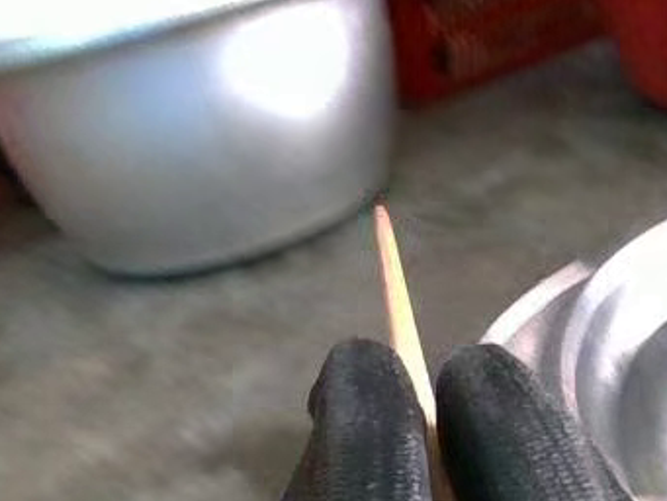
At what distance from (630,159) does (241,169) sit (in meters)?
0.18

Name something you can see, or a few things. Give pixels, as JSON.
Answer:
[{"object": "chopstick", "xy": [398, 302]}]

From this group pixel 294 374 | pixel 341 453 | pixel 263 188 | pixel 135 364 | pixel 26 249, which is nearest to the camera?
pixel 341 453

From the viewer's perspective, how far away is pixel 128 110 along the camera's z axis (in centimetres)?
32.3

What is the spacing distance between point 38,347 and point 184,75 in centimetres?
14.0

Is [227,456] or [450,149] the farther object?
[450,149]

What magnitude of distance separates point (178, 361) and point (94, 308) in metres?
0.09

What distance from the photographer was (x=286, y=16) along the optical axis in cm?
32.0

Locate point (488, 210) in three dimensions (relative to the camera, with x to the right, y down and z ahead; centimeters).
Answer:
(7.1, -1.7, 35.6)

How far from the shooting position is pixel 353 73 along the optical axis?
357 millimetres

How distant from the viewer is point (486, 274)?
0.30 m

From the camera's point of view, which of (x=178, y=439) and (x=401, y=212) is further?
(x=401, y=212)

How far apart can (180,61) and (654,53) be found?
0.22m

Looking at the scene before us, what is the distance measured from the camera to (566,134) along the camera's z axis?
0.42 metres

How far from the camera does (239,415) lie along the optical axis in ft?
0.86

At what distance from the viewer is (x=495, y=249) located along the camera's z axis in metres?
0.32

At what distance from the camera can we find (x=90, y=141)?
33.5cm

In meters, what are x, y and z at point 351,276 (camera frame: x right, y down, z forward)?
(0.008, 0.012, 0.336)
